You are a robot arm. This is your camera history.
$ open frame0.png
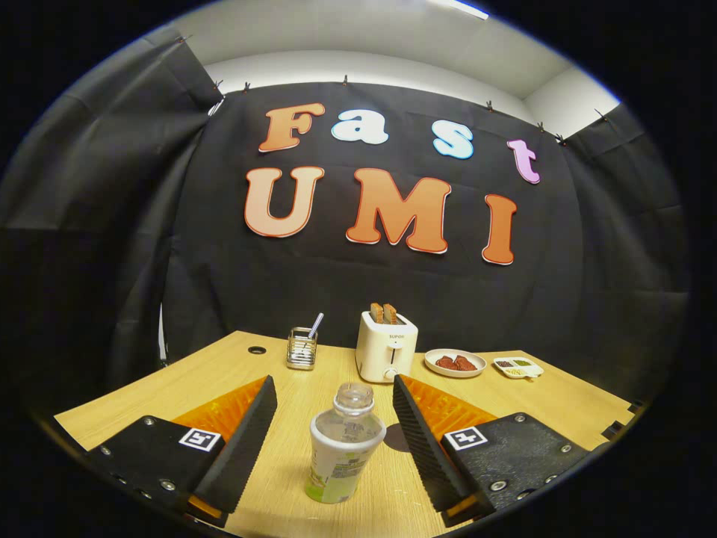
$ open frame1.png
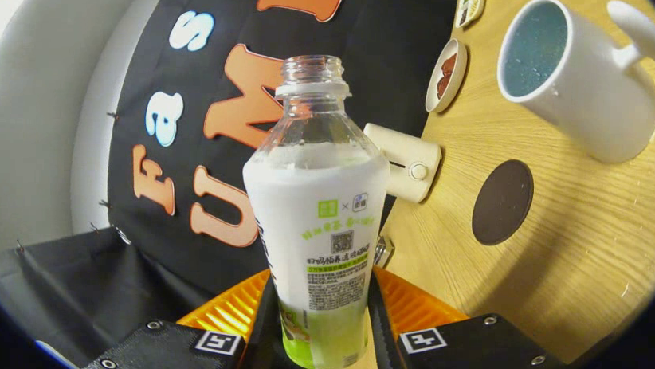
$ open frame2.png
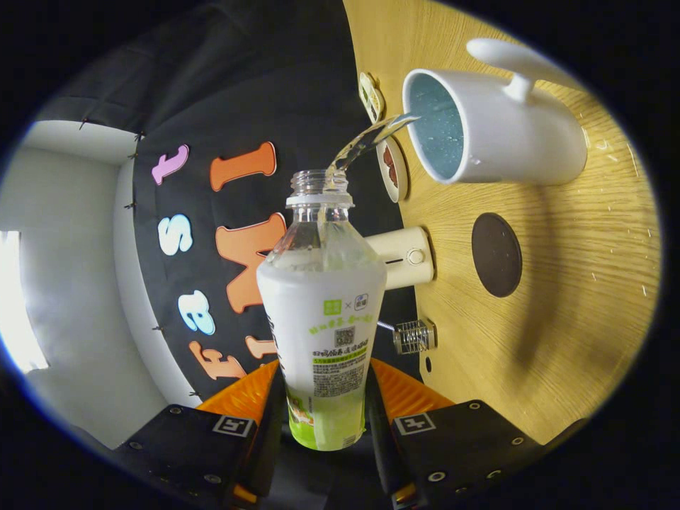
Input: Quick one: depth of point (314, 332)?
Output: 8.4 centimeters
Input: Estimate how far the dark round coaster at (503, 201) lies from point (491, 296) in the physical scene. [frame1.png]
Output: 10.2 centimeters
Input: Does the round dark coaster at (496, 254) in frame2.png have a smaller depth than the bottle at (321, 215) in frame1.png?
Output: nope
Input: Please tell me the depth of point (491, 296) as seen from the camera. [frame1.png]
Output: 16.5 centimeters
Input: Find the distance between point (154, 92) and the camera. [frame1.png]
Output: 80.5 centimeters
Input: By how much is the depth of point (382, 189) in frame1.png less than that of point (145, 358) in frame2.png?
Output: 103.2 centimeters
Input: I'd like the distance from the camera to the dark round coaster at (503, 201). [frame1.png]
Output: 20.7 centimeters
